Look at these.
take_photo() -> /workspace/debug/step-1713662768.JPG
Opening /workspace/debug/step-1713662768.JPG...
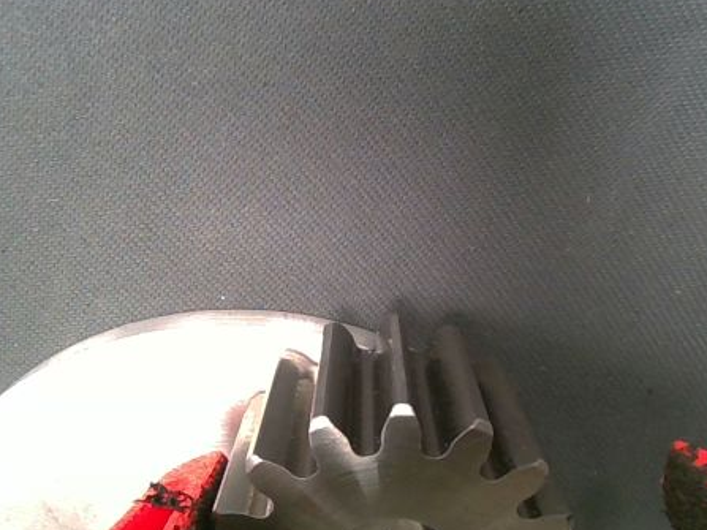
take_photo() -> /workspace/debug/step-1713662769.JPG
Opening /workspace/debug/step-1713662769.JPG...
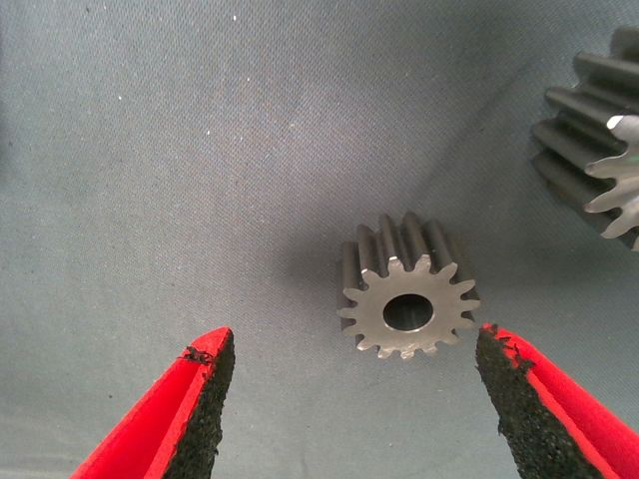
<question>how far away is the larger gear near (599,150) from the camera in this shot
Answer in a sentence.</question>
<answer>That's 3.3 inches.</answer>
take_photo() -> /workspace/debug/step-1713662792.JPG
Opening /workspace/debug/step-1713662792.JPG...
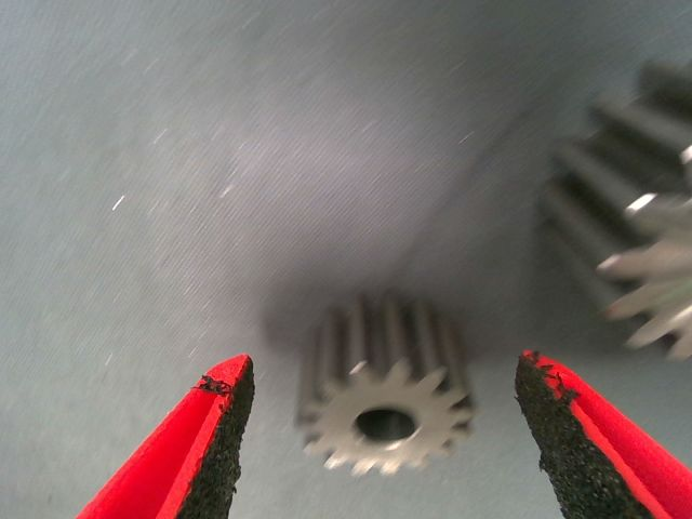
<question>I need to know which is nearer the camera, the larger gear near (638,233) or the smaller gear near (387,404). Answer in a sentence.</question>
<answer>The larger gear sits closer.</answer>
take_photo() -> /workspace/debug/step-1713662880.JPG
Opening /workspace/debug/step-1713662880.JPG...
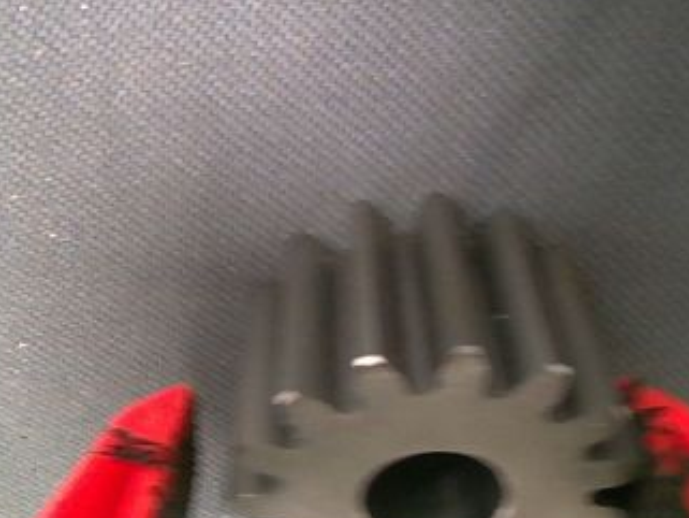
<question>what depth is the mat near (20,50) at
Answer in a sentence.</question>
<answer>The mat near (20,50) sits about 3.1 inches away.</answer>
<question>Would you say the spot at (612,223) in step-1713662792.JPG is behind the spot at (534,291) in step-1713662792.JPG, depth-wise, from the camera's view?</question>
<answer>No</answer>
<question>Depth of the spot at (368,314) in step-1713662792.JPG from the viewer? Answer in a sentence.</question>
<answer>It's about 4.0 inches away.</answer>
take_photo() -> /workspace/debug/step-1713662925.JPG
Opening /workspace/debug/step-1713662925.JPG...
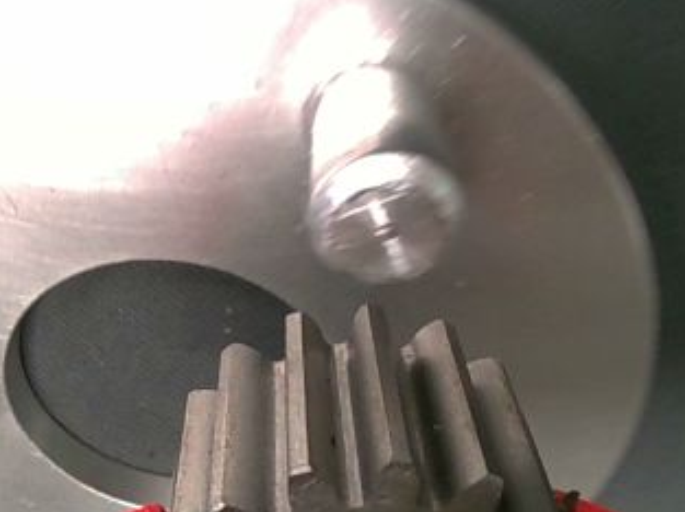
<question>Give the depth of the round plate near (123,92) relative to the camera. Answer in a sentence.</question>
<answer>The round plate near (123,92) sits about 3.8 inches away.</answer>
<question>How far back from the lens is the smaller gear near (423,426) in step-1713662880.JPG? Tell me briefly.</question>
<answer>Estimated at 3.0 inches.</answer>
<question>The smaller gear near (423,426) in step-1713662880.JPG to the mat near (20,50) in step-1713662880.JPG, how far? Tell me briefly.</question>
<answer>Straight line: 2.1 inches.</answer>
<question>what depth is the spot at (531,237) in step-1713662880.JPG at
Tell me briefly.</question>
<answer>3.6 inches from the camera.</answer>
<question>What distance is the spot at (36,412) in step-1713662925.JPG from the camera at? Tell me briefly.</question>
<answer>Approximately 5.1 inches.</answer>
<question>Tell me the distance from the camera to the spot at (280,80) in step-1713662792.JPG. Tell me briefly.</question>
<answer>3.0 inches, roughly.</answer>
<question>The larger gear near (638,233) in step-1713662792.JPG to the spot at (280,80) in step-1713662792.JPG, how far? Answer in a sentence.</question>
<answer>I get 2.6 inches.</answer>
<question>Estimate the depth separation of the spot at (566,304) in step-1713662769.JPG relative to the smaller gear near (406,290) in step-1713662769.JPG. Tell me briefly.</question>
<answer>Looks like 1.3 inches.</answer>
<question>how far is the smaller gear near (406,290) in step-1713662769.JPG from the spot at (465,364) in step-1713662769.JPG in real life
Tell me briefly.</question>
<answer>Just about 2.8 inches.</answer>
